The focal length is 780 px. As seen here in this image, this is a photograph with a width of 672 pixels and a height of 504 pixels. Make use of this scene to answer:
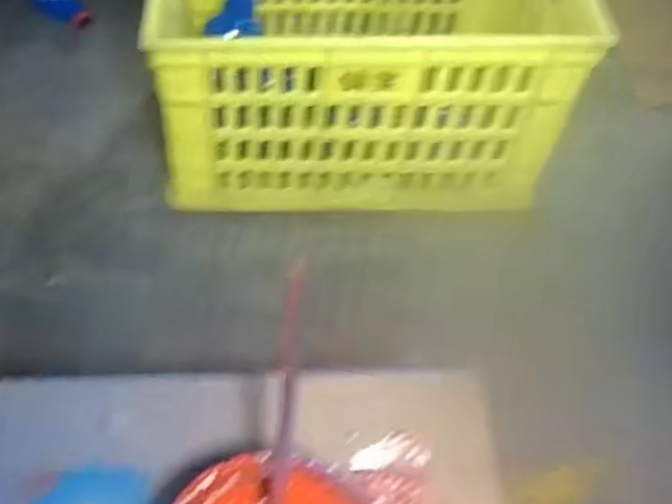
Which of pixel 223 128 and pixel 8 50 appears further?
pixel 8 50

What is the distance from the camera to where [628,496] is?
0.923 metres

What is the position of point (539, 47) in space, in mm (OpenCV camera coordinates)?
(216, -222, 848)

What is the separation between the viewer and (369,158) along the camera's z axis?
0.991 meters

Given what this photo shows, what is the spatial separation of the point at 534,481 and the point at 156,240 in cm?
51.7

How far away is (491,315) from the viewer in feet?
3.378

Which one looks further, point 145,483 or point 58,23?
point 58,23

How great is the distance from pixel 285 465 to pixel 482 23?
0.860 m

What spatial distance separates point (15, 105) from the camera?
45.74 inches

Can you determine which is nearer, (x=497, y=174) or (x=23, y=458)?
(x=23, y=458)

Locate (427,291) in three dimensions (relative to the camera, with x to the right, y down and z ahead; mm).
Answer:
(111, 45, 1030)

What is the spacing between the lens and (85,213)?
99.9 centimetres

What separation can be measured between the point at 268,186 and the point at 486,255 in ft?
0.947

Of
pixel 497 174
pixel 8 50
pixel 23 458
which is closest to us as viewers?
pixel 23 458

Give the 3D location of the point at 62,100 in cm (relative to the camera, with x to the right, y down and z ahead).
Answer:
(-44.7, -24.8, 120.8)

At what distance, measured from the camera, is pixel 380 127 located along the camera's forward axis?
946 millimetres

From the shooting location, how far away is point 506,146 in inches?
38.28

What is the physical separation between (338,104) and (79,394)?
18.35 inches

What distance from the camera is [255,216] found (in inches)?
40.66

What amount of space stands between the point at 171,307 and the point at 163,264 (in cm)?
5.9

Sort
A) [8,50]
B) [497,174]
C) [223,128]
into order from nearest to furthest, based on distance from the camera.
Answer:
1. [223,128]
2. [497,174]
3. [8,50]

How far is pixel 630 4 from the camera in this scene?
3.884 ft

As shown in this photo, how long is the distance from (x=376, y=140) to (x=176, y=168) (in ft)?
0.829
